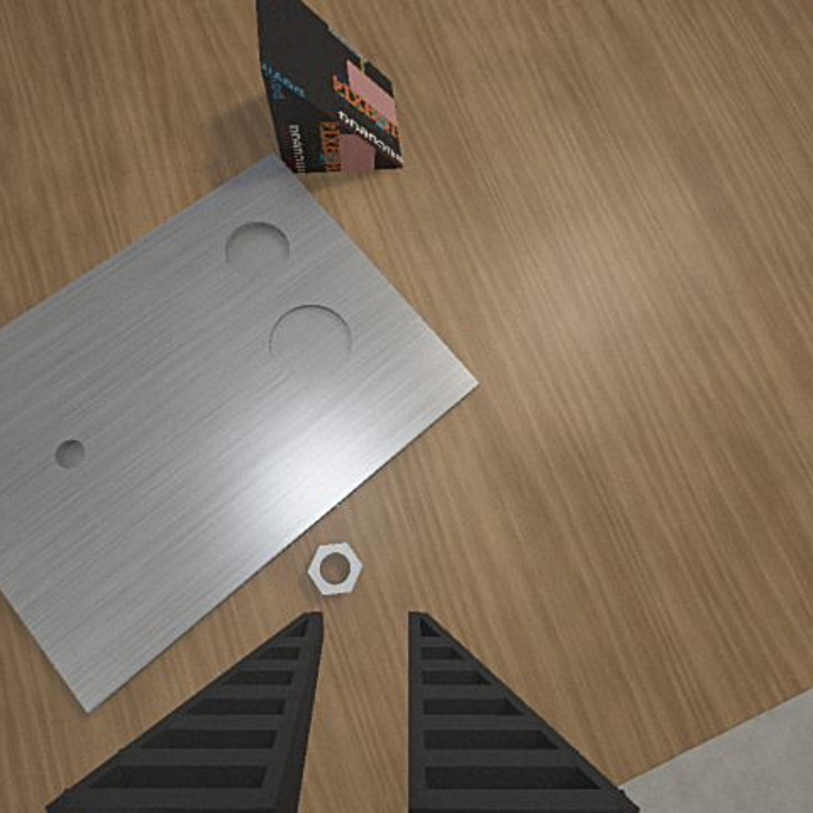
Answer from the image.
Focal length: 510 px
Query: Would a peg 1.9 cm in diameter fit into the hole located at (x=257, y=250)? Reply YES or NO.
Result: YES
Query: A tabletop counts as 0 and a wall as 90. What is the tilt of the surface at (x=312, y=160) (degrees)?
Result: roughly 90°
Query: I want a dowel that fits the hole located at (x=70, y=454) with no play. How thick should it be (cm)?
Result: roughly 1.2 cm
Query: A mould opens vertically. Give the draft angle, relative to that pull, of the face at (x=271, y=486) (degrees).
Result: roughly 90°
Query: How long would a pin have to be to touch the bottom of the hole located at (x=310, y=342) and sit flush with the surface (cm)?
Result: roughly 0.3 cm
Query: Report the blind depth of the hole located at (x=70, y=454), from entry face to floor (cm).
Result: roughly 0.6 cm
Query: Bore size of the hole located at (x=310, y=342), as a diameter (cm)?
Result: roughly 3.6 cm
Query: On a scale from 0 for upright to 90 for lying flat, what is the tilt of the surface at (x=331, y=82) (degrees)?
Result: roughly 44°
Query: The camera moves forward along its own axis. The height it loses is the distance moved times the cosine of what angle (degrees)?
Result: roughly 13°
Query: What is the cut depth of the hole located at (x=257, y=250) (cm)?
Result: roughly 0.5 cm
